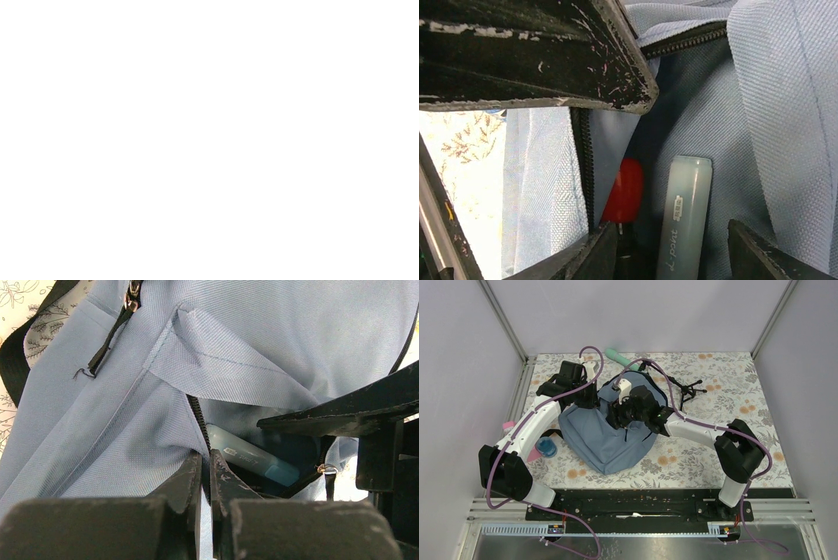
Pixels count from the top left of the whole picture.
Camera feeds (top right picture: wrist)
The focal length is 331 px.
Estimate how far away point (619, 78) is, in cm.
10.6
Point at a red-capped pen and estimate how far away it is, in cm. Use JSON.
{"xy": [623, 191], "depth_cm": 15.8}
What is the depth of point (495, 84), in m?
0.09
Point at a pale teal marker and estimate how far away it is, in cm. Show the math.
Pixel: (680, 245)
Edge pixels: (658, 257), (699, 263)
Apparent size = sqrt((699 - 658)^2 + (263 - 257)^2) = 41 px
Actual size ≈ 2.1 cm
Depth = focal length * actual size / apparent size = 331 * 2.1 / 41 = 17.0 cm
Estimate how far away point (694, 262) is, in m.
0.17
